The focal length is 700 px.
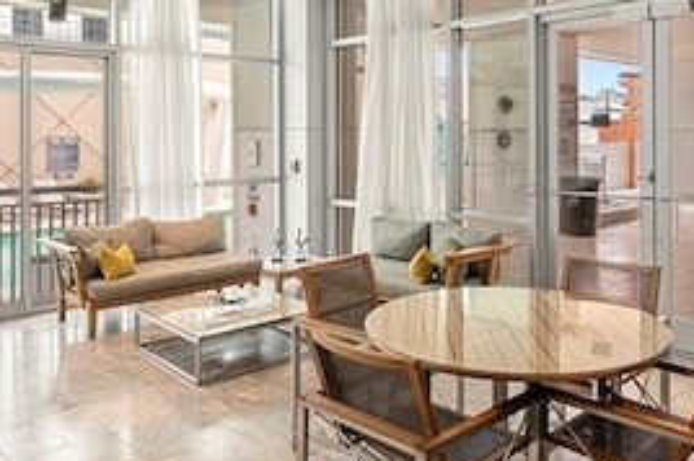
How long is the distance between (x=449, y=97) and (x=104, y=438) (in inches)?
150

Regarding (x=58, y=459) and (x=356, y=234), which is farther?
(x=356, y=234)

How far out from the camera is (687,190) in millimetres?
4554

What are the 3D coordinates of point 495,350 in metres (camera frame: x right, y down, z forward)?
(0.51, 0.38, 2.40)

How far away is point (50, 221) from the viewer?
257 inches

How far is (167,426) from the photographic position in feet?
12.9

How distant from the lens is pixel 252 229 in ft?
26.2

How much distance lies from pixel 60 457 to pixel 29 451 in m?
0.18

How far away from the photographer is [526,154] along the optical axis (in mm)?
5565

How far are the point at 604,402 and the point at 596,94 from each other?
10.7ft

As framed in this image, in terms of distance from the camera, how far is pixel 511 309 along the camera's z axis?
2.96 m

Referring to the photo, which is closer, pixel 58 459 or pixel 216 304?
pixel 58 459

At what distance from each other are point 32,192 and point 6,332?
1.26m

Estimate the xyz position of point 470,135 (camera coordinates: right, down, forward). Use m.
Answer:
(1.11, -0.86, 6.07)

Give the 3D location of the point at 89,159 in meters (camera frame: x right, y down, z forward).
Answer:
(-2.32, -0.71, 6.60)

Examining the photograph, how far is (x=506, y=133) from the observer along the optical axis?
18.9 feet

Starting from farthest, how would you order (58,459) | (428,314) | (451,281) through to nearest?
(451,281) > (58,459) > (428,314)

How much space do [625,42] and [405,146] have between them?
2.36 m

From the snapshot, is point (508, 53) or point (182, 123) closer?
point (508, 53)

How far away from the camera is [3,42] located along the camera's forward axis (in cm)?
594

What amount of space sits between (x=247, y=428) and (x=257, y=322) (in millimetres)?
1013

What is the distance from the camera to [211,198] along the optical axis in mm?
7599

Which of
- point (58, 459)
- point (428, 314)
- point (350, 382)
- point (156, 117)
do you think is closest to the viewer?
point (350, 382)
